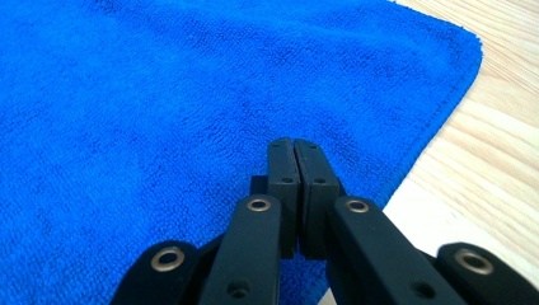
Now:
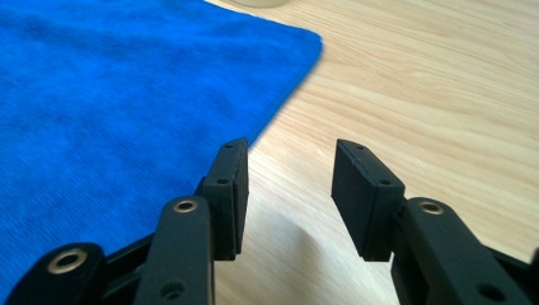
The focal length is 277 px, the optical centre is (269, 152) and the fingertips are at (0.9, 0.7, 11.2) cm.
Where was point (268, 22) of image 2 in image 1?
[402, 8]
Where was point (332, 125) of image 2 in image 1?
[471, 176]
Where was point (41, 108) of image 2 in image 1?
[112, 120]
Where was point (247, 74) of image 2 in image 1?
[373, 92]
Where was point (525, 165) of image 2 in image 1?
out of view
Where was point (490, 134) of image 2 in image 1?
out of view
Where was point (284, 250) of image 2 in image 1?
out of view
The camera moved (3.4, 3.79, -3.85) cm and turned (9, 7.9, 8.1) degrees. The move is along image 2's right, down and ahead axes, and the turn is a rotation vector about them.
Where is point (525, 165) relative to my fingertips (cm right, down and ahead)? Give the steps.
Match in image 1: out of view, so can't triangulate
Depth by eye: about 17.4 cm
Right of the camera: about 16.3 cm
Down from the camera: about 0.9 cm
From the fingertips = (right, down, depth) - fingertips = (16.3, 0.9, 17.4) - (0.9, 0.7, 11.2) = (15.4, 0.2, 6.2) cm
Between the fingers? no
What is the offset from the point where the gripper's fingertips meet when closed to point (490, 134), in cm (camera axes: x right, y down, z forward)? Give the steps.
Match in image 1: out of view, so can't triangulate
Depth by eye: about 18.7 cm
Right of the camera: about 15.1 cm
Down from the camera: about -1.2 cm
From the fingertips = (right, down, depth) - fingertips = (15.1, -1.2, 18.7) - (0.9, 0.7, 11.2) = (14.2, -1.9, 7.5) cm
Between the fingers? no
